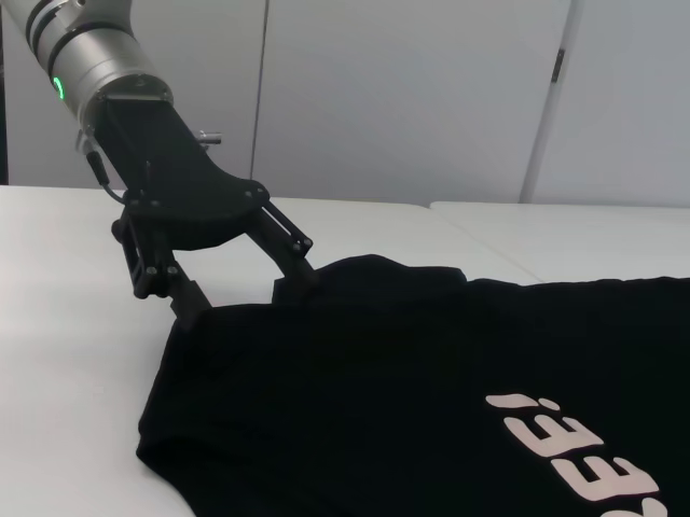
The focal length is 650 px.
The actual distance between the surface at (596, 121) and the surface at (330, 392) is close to 72.8 centimetres.
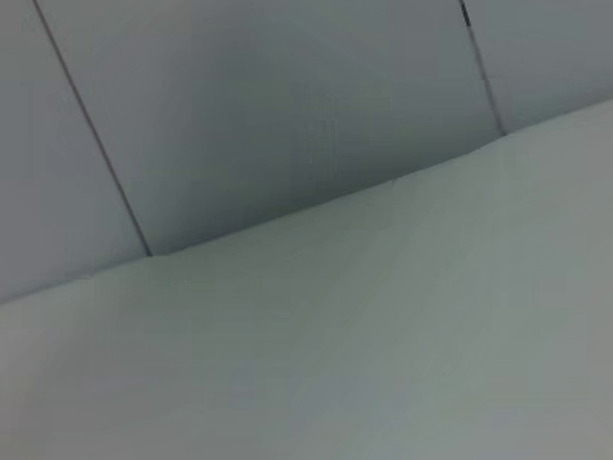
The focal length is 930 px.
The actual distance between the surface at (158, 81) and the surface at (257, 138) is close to 11.3 centimetres.
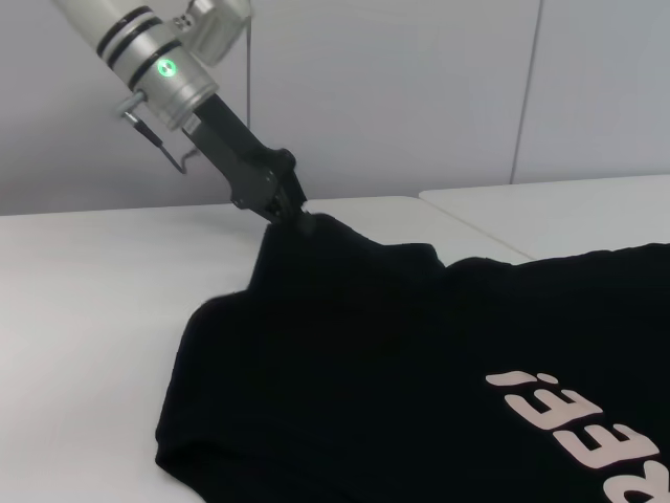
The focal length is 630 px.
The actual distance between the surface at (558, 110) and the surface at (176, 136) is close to 55.9 centimetres.
